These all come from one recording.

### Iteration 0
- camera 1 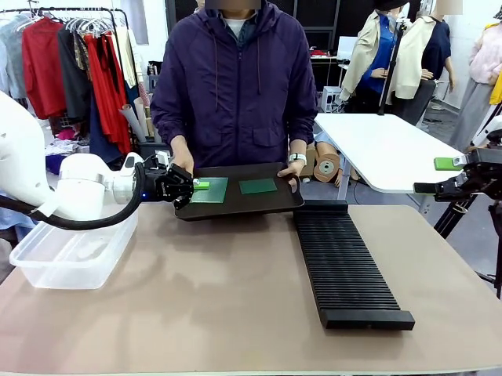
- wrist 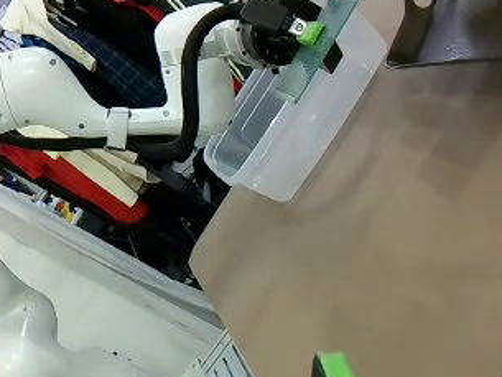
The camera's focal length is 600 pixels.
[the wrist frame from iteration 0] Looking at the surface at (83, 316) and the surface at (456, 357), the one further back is the surface at (83, 316).
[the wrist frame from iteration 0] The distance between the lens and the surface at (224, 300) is 0.90 metres.

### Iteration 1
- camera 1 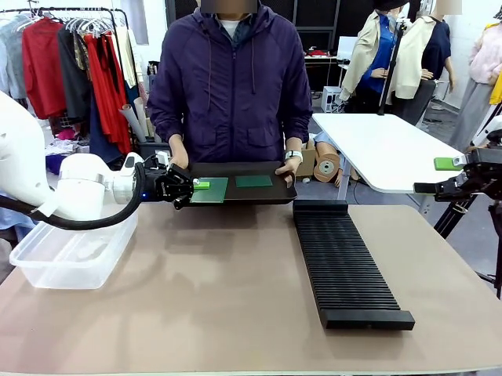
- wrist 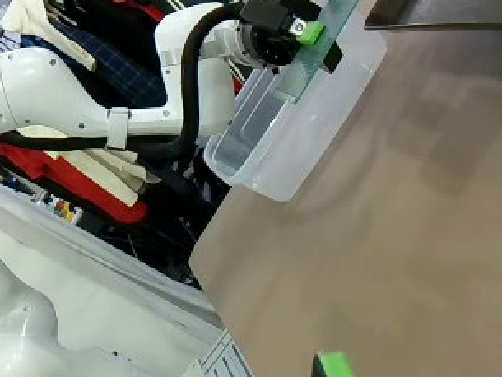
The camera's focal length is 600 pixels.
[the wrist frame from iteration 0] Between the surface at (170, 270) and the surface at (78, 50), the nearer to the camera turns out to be the surface at (78, 50).
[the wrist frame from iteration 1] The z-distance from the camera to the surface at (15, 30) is 1.92 metres.
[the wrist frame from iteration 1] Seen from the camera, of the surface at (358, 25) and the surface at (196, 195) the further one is the surface at (196, 195).
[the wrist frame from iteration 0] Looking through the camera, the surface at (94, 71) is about 1.94 metres away.
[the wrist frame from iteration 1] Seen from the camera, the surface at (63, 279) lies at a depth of 1.93 metres.
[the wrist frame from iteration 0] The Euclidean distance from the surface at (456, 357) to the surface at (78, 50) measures 1.68 metres.
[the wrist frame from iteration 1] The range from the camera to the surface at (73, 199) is 2.16 metres.
